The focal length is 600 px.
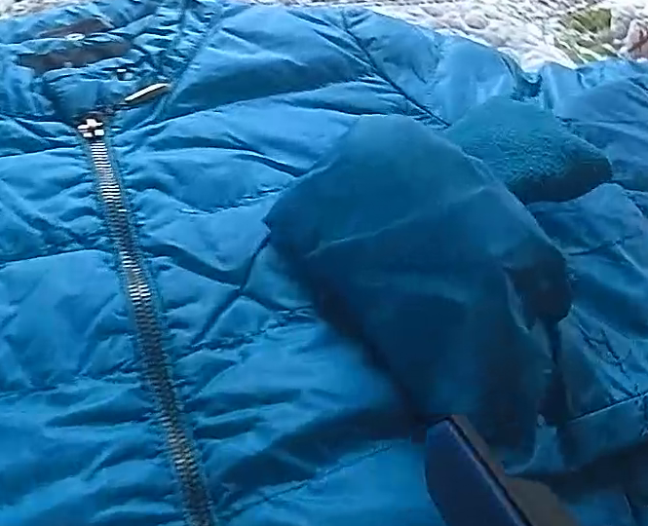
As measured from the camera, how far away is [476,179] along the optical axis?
0.586 ft

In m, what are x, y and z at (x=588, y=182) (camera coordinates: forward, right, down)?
(0.187, 0.090, -0.026)

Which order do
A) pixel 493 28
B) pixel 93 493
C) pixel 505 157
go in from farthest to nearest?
pixel 493 28 > pixel 505 157 > pixel 93 493

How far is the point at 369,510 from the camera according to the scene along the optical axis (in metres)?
0.154

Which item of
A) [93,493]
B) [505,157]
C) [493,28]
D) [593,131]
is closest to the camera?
[93,493]

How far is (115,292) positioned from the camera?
205mm

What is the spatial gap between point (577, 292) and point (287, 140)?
14.5 centimetres

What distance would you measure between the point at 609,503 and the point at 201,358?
144mm

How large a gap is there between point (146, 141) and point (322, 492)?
0.179 metres

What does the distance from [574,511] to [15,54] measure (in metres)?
0.348

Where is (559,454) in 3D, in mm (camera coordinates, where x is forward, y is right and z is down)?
(167, 74, 56)

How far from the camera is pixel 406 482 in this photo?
16.1 centimetres

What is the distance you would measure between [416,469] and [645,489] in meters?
0.085

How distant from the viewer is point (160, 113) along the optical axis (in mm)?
278

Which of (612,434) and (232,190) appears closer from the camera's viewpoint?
(612,434)

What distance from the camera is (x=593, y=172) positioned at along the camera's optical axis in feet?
0.610

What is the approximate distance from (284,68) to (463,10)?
19.5 centimetres

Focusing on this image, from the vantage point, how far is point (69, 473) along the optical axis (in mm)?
153

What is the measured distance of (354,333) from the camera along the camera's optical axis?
201 mm

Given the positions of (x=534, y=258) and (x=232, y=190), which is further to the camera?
(x=232, y=190)

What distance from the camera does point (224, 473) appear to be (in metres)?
0.163

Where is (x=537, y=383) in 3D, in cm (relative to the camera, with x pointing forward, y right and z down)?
(16.6, 6.4, 3.4)

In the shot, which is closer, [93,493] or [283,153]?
[93,493]
